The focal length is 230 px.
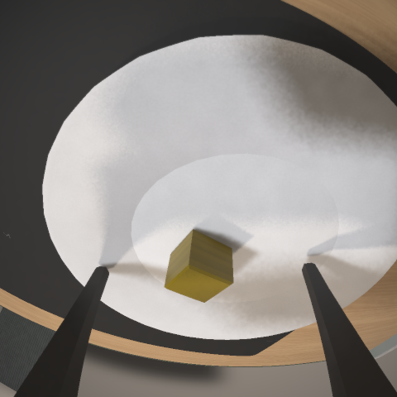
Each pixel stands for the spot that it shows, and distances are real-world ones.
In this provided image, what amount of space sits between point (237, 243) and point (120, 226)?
5.7 centimetres

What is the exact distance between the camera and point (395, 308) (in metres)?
0.177

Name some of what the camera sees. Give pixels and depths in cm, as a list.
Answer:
- plate (234, 178): 8.8 cm
- cube (199, 267): 9.0 cm

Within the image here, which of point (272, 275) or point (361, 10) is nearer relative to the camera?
point (361, 10)

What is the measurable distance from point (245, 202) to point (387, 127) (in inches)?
2.49

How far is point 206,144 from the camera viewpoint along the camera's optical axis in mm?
78

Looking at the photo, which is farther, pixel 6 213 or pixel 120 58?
pixel 6 213

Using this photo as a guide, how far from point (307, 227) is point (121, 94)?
95 mm

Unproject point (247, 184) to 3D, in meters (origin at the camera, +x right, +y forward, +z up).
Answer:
(0.019, 0.089, 0.006)

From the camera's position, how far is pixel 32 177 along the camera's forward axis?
3.96 inches

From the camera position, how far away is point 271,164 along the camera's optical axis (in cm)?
8.3

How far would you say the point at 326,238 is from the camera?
0.104 m

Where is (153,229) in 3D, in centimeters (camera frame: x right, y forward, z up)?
(-2.2, 10.8, -1.5)

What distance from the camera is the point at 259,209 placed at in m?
0.096

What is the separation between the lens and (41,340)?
1.714 meters

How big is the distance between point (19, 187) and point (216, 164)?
11.2 centimetres

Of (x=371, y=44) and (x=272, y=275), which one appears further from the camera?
(x=272, y=275)

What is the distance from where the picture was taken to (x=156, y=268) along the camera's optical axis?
12.6cm
